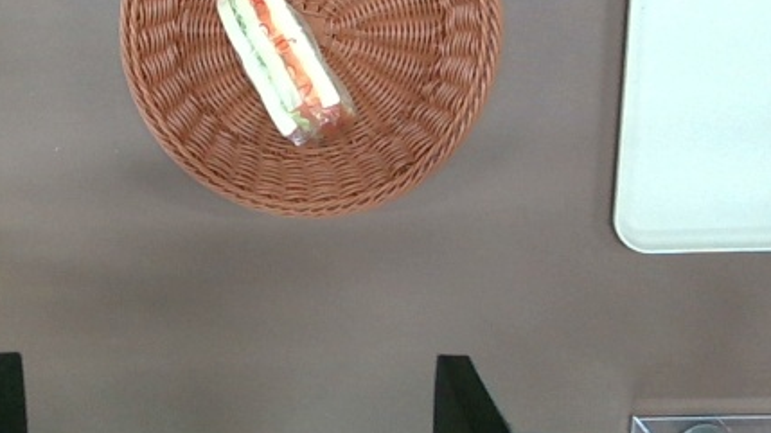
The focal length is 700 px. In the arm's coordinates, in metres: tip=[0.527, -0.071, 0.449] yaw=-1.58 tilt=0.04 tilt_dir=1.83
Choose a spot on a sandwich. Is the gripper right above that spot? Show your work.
Sandwich: pixel (283, 56)
Spot straight below the gripper: (286, 135)
Gap right in the image ≈ -0.003 m
Gap up in the image ≈ 0.053 m
Image right, in the arm's axes = (cos(yaw), sin(yaw)) = (cos(-1.58), sin(-1.58)) = (-0.009, -1.000)
Image up, in the arm's axes = (-sin(yaw), cos(yaw)) = (1.000, -0.009)
Move = gap right * image right + gap up * image up = -0.003 * (-0.009, -1.000) + 0.053 * (1.000, -0.009) = (0.053, 0.003) m
Target = tip + move = (0.527, -0.071) + (0.053, 0.003) = (0.580, -0.068) m
Distance to move = sqrt(0.053^2 + 0.003^2) = 0.053 m
Lined up (within 0.02 m)? 0.053 >= 0.02, so no
